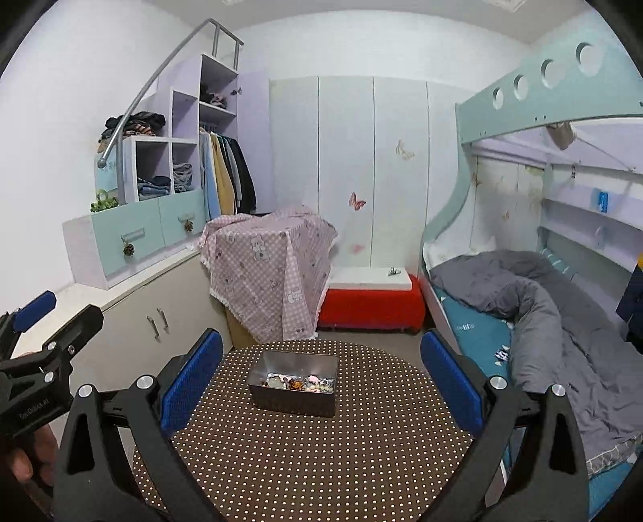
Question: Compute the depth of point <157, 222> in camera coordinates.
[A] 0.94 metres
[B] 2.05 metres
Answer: A

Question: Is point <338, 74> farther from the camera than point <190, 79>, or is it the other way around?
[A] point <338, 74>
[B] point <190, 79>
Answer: A

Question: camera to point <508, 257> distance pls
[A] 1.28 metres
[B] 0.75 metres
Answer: A

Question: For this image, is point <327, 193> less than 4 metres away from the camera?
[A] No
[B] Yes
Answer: B

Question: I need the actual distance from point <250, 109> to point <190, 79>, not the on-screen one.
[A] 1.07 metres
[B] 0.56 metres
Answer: B

